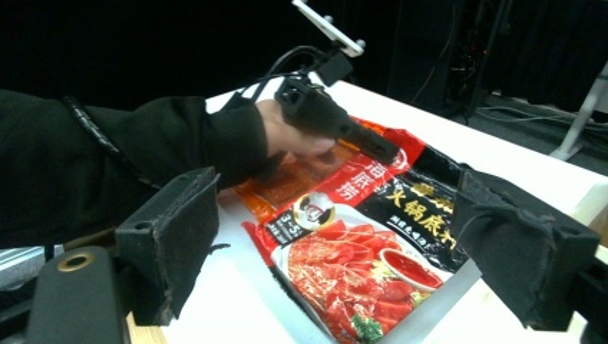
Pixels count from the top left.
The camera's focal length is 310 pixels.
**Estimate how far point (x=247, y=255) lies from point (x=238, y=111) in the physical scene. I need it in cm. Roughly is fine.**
Around 14 cm

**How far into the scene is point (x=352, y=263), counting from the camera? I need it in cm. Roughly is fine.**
Around 26 cm

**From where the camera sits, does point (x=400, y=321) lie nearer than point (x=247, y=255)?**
Yes

